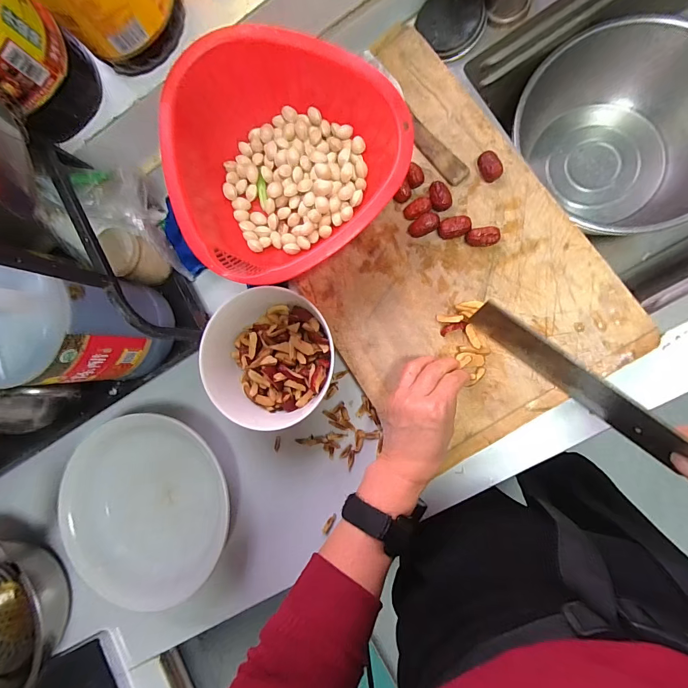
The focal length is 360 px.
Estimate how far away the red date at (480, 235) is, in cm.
38.5
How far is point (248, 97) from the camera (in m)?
0.332
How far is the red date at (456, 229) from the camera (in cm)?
39.4
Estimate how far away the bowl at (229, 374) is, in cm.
42.0
